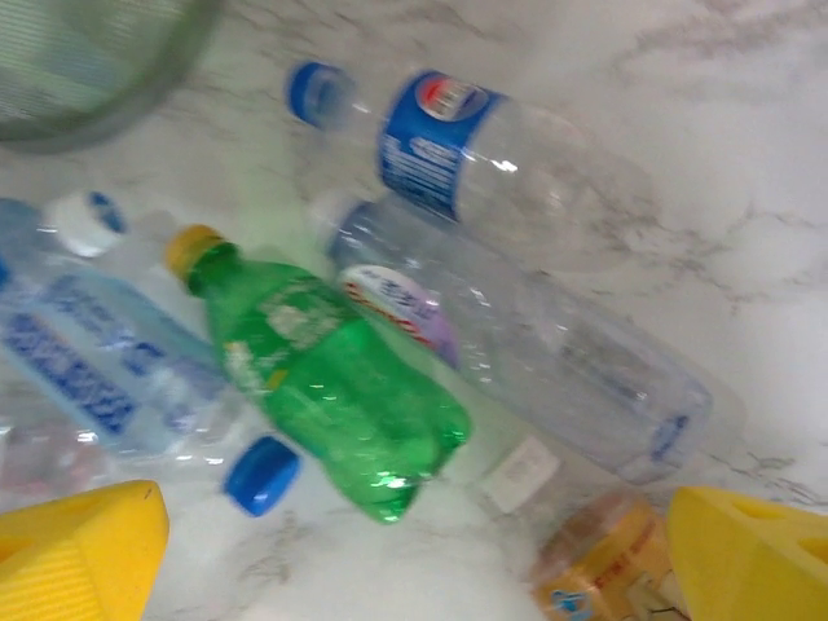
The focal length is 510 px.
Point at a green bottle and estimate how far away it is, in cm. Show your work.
Position in the image: (329, 374)
Opposite edges: (259, 406), (352, 304)
Span in pixels = √((352 − 259)² + (406 − 304)²) = 138 px
True span ≈ 5.7 cm
Depth = focal length × true span ÷ span in pixels = 510 × 5.7 ÷ 138 = 21.1 cm
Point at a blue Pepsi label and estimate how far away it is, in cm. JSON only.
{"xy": [453, 137], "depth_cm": 20.4}
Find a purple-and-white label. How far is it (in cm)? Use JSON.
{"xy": [399, 305], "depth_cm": 20.4}
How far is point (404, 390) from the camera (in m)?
0.201
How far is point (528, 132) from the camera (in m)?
0.209
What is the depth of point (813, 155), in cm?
23.6
